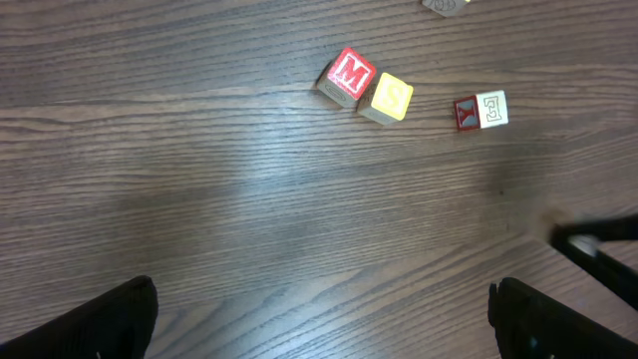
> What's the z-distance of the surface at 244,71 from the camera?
around 9.9 inches
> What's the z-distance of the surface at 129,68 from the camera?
around 9.1 inches
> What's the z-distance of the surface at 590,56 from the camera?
around 13.7 inches
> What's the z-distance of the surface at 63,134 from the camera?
around 8.7 inches
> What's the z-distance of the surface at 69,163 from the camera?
around 8.8 inches
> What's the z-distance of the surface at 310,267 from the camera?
around 10.7 inches
